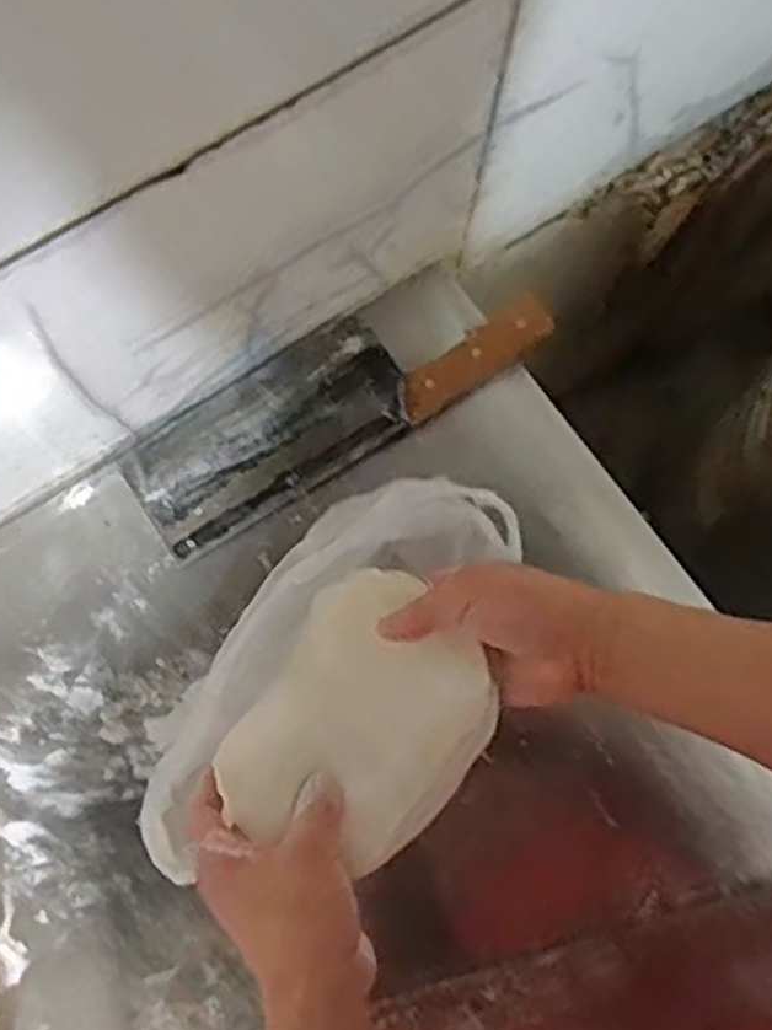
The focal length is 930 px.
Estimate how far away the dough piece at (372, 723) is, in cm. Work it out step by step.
Endpoints: (419, 579), (249, 840)
Physical size: about 17.6 cm
Size in the image = sqrt((419 - 249)^2 + (840 - 579)^2) = 311 px
Depth = focal length * physical size / size in the image = 930 * 17.6 / 311 = 52.6 cm
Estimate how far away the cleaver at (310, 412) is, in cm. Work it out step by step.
Endpoints: (154, 527), (531, 297)
Physical size: about 31.2 cm
Size in the image = sqrt((531 - 154)^2 + (527 - 297)^2) = 442 px
Depth = focal length * physical size / size in the image = 930 * 31.2 / 442 = 65.6 cm
